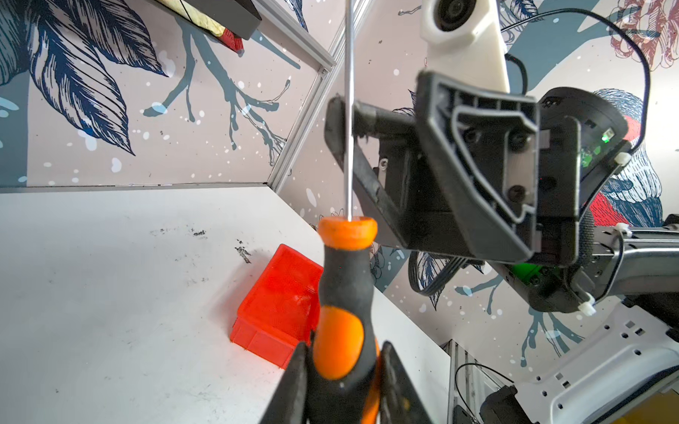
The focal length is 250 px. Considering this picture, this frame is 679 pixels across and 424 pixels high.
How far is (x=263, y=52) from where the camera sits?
1.970 ft

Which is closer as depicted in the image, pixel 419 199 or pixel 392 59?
pixel 419 199

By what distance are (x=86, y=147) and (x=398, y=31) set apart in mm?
739

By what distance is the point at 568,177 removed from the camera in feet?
0.37

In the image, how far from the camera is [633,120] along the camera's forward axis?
49.6cm

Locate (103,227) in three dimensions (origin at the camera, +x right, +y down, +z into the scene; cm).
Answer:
(-37.3, 2.3, 40.2)

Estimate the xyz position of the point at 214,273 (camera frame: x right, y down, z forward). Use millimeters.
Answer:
(-220, 101, 449)

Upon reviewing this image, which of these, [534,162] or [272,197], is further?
[272,197]

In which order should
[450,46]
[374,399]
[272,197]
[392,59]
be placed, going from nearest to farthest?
[374,399]
[450,46]
[392,59]
[272,197]

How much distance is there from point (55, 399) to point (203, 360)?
128 mm

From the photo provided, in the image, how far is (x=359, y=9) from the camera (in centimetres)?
69.6

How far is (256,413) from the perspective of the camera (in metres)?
0.32

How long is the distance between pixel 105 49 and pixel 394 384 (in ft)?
1.90

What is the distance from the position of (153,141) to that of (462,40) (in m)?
0.61

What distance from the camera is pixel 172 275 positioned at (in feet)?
1.31

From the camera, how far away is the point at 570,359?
34.1 cm

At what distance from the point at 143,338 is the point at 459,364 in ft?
2.17

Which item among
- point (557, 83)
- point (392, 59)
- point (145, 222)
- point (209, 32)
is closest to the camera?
point (209, 32)

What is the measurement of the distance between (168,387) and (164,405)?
17 mm

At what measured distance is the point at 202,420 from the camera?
0.28m

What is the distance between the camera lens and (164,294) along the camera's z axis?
370 mm

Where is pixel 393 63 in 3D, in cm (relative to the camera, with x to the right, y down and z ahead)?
(15.0, -38.8, 69.4)

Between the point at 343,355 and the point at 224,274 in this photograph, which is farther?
the point at 224,274
